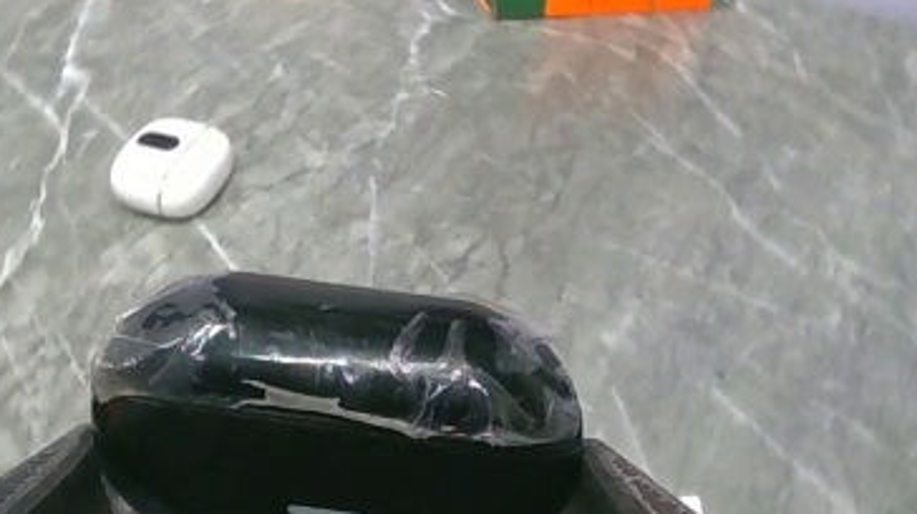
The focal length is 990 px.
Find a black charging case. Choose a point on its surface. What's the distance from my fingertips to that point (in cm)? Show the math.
Where the fingertips would meet: pixel (348, 459), depth ≈ 14.9 cm
Black charging case: pixel (336, 424), depth ≈ 12.3 cm
Forward = object depth - fingertip depth = 12.3 - 14.9 = -2.6 cm
Right of the fingertips ≈ 0.0 cm
Down from the fingertips ≈ -0.7 cm
Straight-line distance = √(forward² + right² + down²) = √((-2.6)² + 0.0² + (-0.7)²) = 2.7 cm
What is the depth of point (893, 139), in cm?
51.5
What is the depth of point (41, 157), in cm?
45.0
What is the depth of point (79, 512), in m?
0.130
